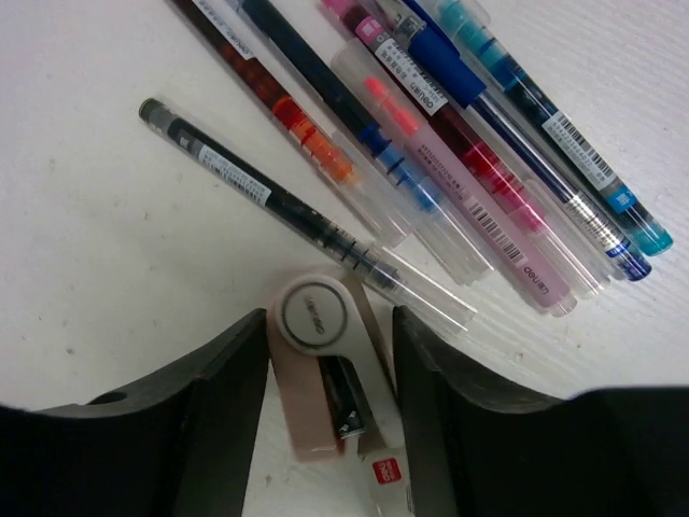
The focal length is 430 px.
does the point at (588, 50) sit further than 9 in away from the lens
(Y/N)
N
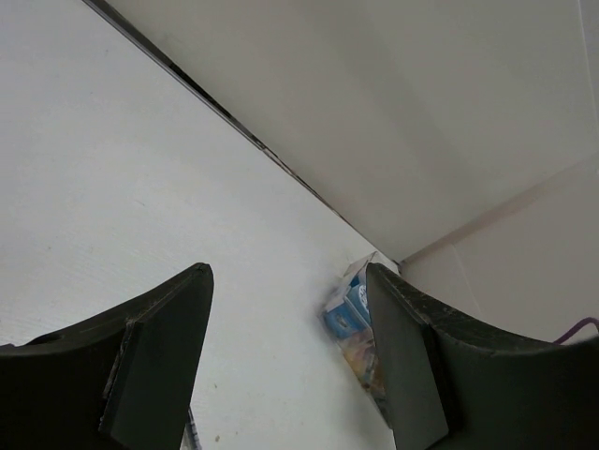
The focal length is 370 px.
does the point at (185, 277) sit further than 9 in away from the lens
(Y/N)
N
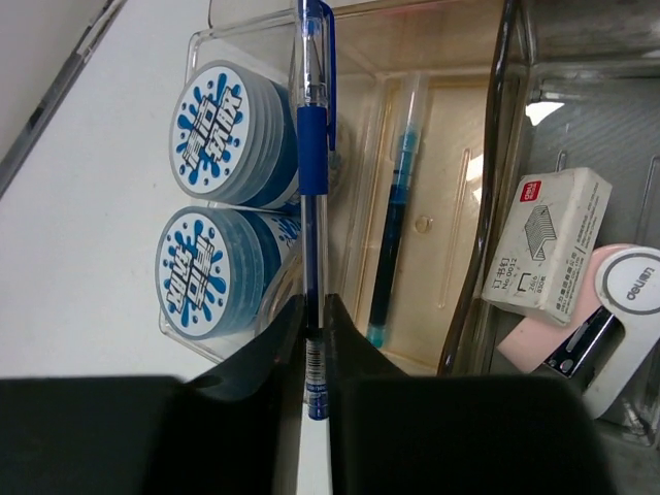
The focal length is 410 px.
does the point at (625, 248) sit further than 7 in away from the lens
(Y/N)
N
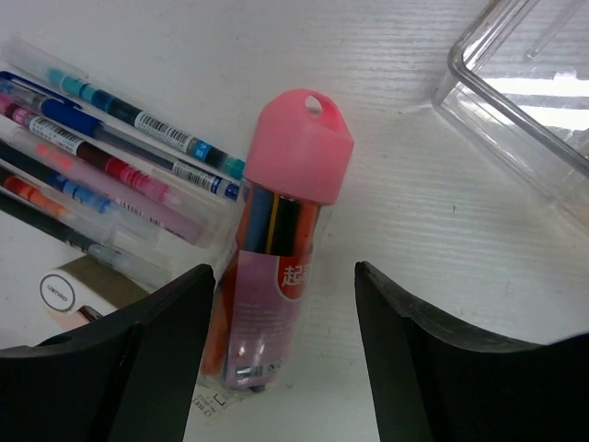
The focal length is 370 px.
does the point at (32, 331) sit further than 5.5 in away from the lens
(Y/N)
Y
